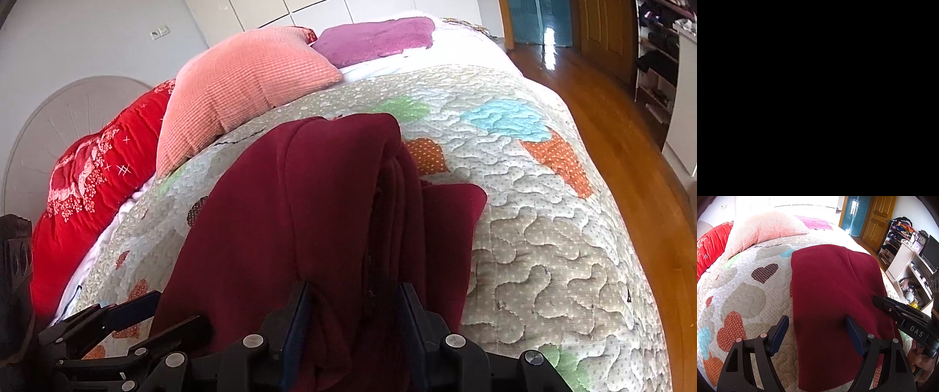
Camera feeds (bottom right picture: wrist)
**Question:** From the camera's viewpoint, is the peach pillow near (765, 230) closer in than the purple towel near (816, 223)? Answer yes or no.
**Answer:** Yes.

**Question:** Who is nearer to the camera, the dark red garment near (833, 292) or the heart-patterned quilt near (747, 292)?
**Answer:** The dark red garment.

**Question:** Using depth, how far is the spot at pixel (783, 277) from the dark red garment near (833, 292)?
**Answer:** 130 mm.

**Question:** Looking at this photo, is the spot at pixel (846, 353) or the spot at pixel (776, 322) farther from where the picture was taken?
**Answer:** The spot at pixel (776, 322).

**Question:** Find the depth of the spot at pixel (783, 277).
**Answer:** 204 mm.

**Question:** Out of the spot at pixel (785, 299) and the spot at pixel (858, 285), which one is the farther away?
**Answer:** The spot at pixel (785, 299).

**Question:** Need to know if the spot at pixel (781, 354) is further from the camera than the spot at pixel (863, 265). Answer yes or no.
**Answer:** No.

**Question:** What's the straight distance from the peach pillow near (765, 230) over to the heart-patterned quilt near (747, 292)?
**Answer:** 280 mm.

